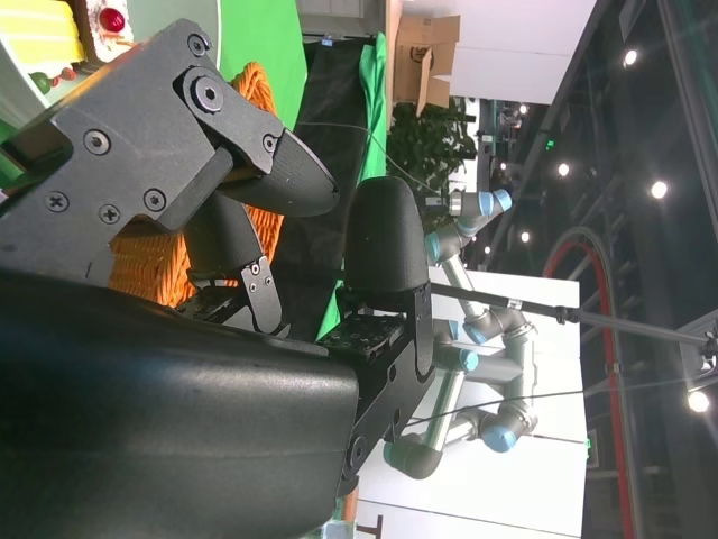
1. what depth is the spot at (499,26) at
2.21 metres
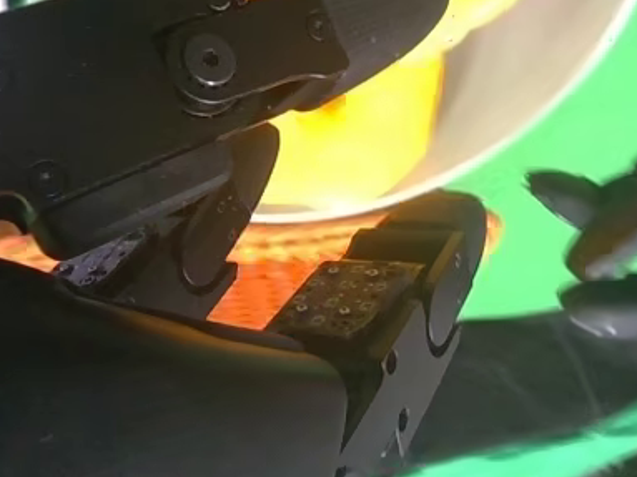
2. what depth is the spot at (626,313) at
0.23 metres
